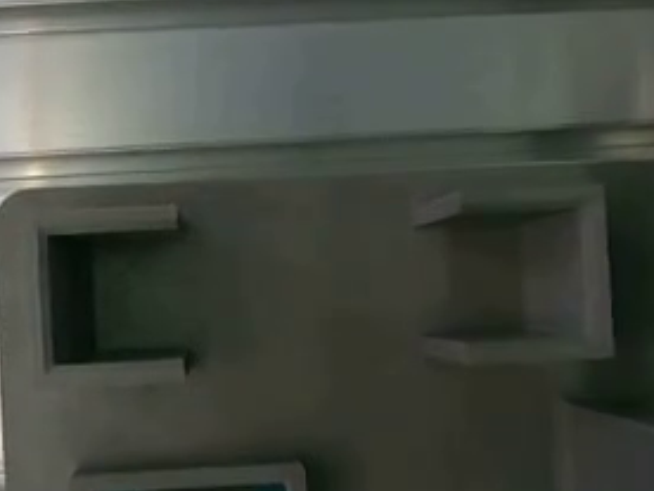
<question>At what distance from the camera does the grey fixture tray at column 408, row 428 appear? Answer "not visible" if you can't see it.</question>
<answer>Looks like 243 mm.</answer>
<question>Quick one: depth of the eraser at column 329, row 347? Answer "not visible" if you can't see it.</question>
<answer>not visible</answer>
